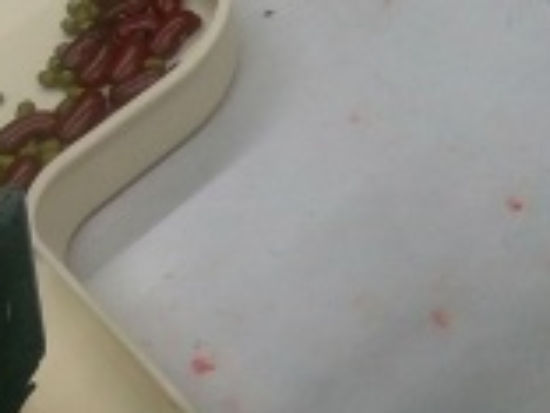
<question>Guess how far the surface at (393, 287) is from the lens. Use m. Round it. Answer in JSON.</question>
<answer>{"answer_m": 0.15}</answer>
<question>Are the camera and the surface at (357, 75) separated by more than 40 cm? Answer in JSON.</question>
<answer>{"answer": false}</answer>
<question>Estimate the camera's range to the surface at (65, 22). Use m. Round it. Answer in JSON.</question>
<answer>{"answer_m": 0.21}</answer>
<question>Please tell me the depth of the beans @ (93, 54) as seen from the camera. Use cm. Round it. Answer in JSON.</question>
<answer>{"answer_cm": 20}</answer>
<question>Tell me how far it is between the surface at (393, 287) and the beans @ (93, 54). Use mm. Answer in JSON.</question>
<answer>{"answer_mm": 101}</answer>
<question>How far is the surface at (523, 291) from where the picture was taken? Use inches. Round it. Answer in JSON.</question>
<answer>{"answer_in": 6}</answer>
